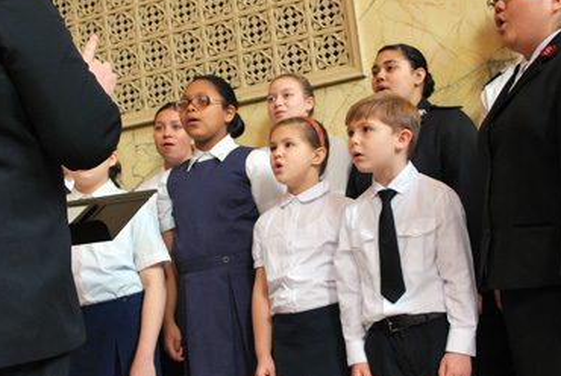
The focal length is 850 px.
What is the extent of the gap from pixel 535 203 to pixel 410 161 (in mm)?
808

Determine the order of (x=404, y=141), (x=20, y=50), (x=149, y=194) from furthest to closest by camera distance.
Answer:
(x=404, y=141)
(x=149, y=194)
(x=20, y=50)

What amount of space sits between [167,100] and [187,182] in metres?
1.30

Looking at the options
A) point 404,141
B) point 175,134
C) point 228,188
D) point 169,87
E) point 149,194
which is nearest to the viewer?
point 149,194

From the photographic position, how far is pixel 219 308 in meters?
2.94

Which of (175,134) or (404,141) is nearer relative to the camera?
(404,141)

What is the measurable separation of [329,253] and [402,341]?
0.43 m

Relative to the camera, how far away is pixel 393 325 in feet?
7.80

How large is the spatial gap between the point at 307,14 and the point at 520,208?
7.30 feet

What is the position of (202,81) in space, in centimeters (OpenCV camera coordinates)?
(-31, -42, 335)

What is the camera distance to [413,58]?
3.35 meters

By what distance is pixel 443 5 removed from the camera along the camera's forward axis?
12.2 feet

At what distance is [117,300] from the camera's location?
9.52 feet

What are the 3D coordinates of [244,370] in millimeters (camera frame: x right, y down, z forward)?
(-120, 614, 2882)

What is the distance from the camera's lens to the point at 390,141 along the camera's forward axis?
2.56 metres

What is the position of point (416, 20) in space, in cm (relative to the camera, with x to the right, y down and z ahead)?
(60, -74, 376)

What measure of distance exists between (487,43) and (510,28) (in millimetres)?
1345

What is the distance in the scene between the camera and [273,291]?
273cm

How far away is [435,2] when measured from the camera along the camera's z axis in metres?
3.73

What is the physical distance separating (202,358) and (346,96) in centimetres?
151

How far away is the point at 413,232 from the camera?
2.44 metres

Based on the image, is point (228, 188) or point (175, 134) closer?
point (228, 188)

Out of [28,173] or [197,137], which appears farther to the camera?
[197,137]
